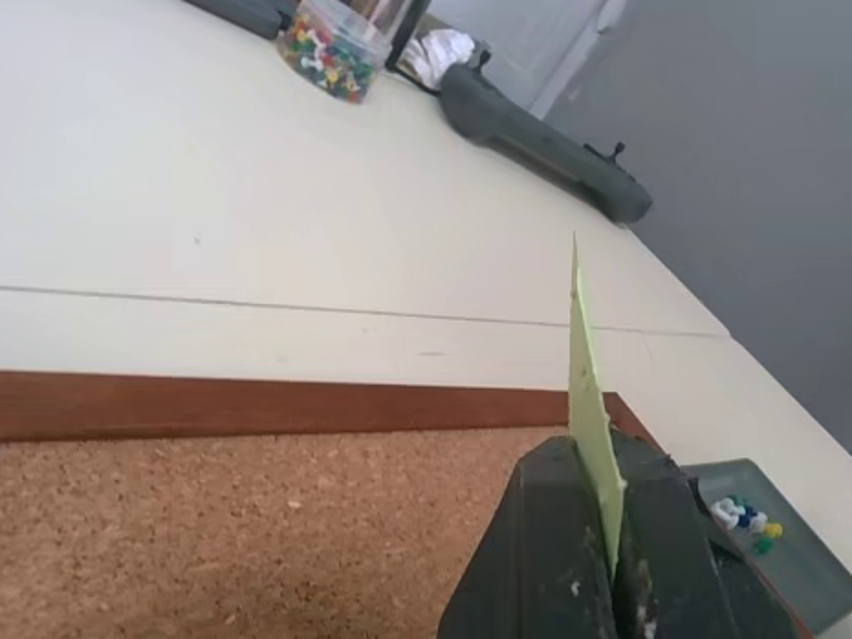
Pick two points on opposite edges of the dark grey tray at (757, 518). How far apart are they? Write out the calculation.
Real size ≈ 9.6 cm
Edge pixels: (710, 464), (842, 618)
Size in the image = sqrt((842 - 710)^2 + (618 - 464)^2) = 203 px
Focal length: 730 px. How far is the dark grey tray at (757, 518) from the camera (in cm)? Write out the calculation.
Distance from the camera = focal length * real size / size in the image = 730 * 9.6 / 203 = 34.5 cm
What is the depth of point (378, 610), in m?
0.164
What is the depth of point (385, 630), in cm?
16.0
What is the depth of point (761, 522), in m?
0.363
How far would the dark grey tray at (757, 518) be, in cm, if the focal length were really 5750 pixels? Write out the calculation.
Distance from the camera = focal length * real size / size in the image = 5750 * 9.6 / 203 = 271.9 cm
